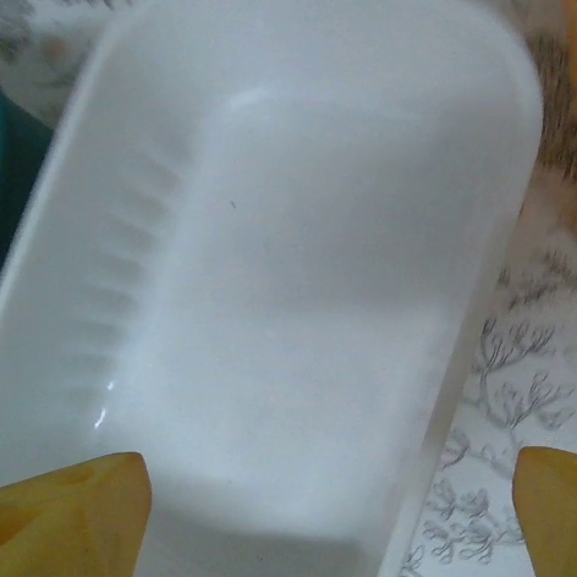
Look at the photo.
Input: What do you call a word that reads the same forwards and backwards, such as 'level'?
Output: A word that reads the same in both directions is called a palindrome.
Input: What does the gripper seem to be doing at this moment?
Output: The gripper seems to be held open over a container, though it isn't holding anything and the exact task isn't clear.
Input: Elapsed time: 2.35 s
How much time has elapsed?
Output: The elapsed time is 2.35 s.
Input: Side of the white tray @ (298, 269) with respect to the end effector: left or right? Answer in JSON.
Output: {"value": "left"}
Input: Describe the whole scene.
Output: A white, rounded rectangular container with ridges along one side fills most of the view, and it looks essentially empty. Two yellow gripper fingers show at the bottom corners. Around it are a pale surface with grey branching designs, a dark teal item at the left edge and some brownish areas at the upper right.
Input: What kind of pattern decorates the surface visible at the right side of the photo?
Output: The surface is pale with a grey, branching plant-like pattern.
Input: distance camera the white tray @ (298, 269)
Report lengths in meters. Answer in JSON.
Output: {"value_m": 0.214}
